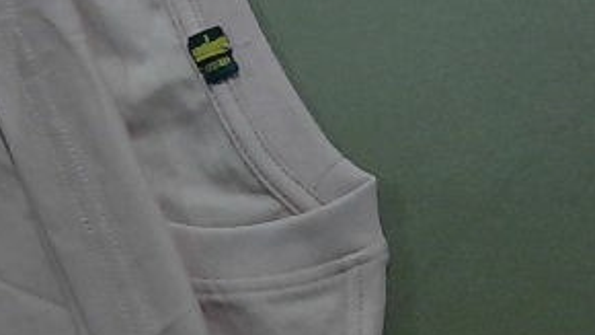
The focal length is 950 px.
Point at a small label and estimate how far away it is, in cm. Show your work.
Pixel: (210, 48)
Opposite edges: (203, 31), (223, 78)
Size in the image = sqrt((223 - 203)^2 + (78 - 31)^2) = 51 px
Real size: about 1.7 cm
Depth = focal length * real size / size in the image = 950 * 1.7 / 51 = 31.7 cm
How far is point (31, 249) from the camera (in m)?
0.301
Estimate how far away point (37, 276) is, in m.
0.300
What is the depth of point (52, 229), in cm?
30.0
